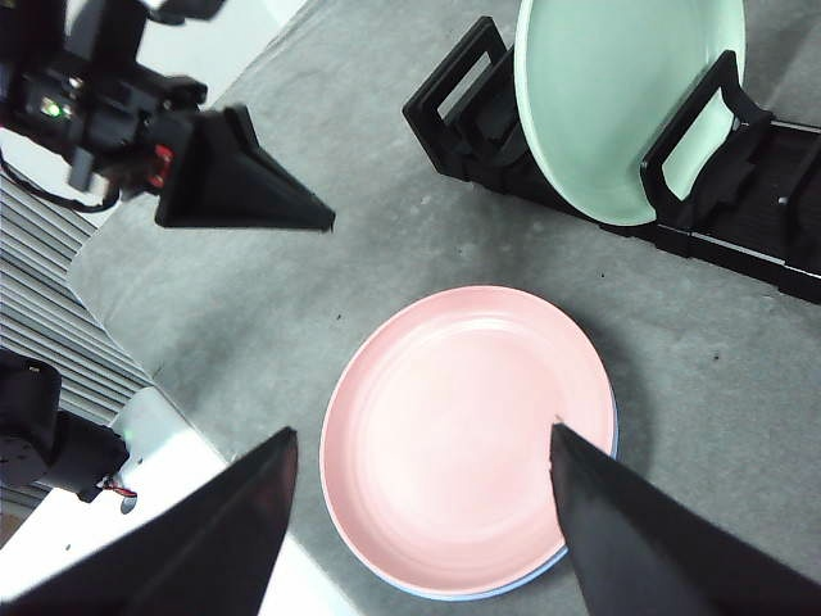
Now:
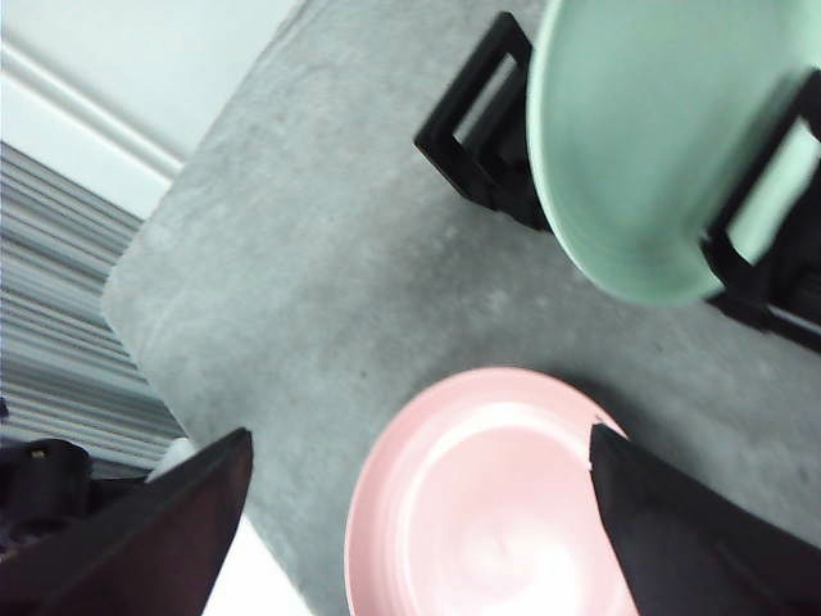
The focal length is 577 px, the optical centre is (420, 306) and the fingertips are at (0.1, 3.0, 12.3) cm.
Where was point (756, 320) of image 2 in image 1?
[681, 250]
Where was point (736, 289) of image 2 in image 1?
[668, 218]
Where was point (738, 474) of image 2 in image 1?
[665, 360]
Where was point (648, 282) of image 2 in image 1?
[602, 210]
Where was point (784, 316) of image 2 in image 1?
[704, 238]
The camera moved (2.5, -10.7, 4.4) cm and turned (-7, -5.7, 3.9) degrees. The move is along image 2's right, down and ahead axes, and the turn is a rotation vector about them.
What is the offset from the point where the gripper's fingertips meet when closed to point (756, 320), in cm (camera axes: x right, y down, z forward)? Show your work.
Match in image 1: (681, 250)
Lens distortion: small
With the camera's turn undone = (681, 250) rotated by (7, 5.7, -3.9) degrees = (753, 151)
Parallax in y = 151 - 320 = -169 px
Pixels from centre = 151 - 306 = -155 px
Depth = (focal length × move down - pixels from centre × move ahead) / parallax = (577 × (-10.7) - (-155) × 4.4) / (-169) = (-6173.9 - (-682)) / (-169) = -5491.9 / (-169) = 32.5 cm
Right of the camera ≈ 18.7 cm
Down from the camera ≈ 0.8 cm
Offset = (right, down, depth) - fingertips = (18.7, 0.8, 32.5) - (0.1, 3.0, 12.3) = (18.6, -2.2, 20.2) cm
Between the fingers? no
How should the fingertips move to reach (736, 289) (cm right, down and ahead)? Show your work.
Match in image 1: (668, 218)
Lens distortion: small
With the camera's turn undone = (668, 218) rotated by (7, 5.7, -3.9) degrees = (738, 117)
Parallax in y = 117 - 289 = -172 px
Pixels from centre = 117 - 306 = -189 px
Depth = (focal length × move down - pixels from centre × move ahead) / parallax = (577 × (-10.7) - (-189) × 4.4) / (-172) = (-6173.9 - (-831.6)) / (-172) = -5342.3 / (-172) = 31.1 cm
Right of the camera ≈ 16.9 cm
Down from the camera ≈ -0.9 cm
Offset = (right, down, depth) - fingertips = (16.9, -0.9, 31.1) - (0.1, 3.0, 12.3) = (16.8, -3.9, 18.8) cm
Between the fingers? no
